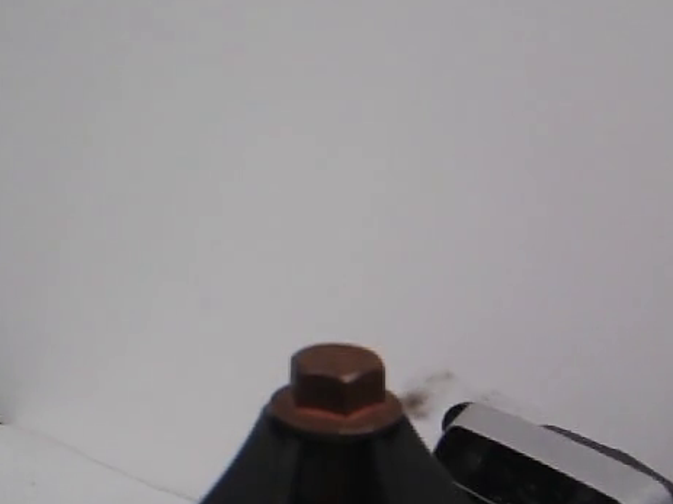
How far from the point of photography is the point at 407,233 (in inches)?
23.30

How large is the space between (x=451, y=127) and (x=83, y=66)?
327 mm

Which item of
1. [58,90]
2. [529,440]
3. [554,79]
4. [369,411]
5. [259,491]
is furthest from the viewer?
[58,90]

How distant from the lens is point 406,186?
582mm

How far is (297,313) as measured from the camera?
639 millimetres

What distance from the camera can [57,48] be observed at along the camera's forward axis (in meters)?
0.634

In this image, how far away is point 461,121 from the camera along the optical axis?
1.825 ft

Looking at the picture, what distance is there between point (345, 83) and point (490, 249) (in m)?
0.176

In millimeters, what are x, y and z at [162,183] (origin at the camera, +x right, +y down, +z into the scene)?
(-157, -62, 642)

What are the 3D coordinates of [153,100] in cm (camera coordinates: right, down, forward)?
(-16.0, -13.2, 62.3)

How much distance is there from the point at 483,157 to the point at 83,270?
39.1 centimetres

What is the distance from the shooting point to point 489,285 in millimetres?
584

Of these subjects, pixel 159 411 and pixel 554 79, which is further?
pixel 159 411

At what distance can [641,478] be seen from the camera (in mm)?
241

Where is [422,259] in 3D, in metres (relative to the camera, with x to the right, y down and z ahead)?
(0.071, 0.006, 0.594)

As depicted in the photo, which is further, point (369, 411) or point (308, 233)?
point (308, 233)

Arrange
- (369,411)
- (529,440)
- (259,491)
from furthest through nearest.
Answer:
(529,440), (369,411), (259,491)

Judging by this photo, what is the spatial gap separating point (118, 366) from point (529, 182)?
0.427m

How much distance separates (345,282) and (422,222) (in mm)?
86

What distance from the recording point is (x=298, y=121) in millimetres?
592

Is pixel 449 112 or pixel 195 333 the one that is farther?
pixel 195 333

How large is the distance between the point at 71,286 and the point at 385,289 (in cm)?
31.3

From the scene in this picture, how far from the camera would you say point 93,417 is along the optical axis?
72.9 cm
